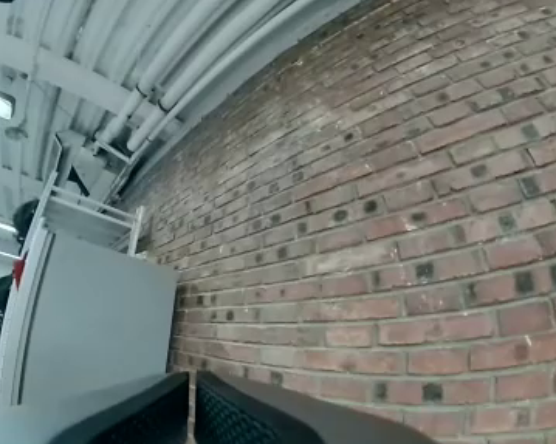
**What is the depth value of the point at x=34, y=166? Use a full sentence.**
The point at x=34, y=166 sits 171.6 centimetres from the camera.

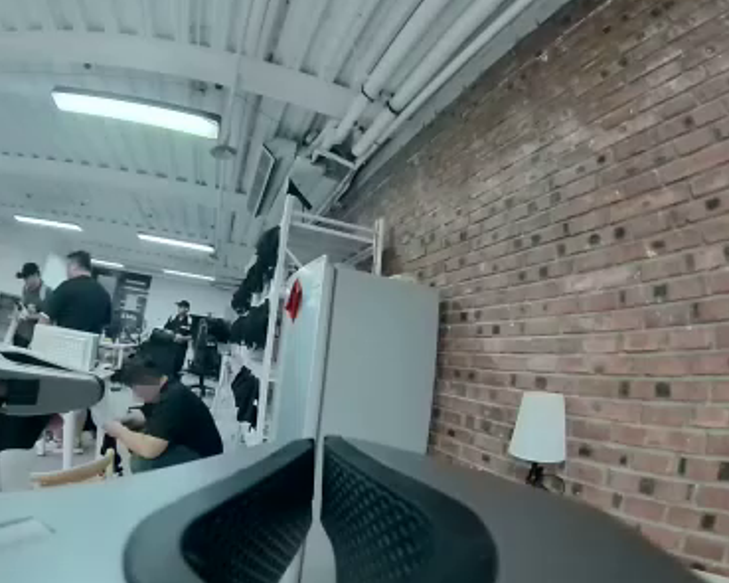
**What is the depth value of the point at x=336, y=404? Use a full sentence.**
The point at x=336, y=404 sits 98.7 centimetres from the camera.

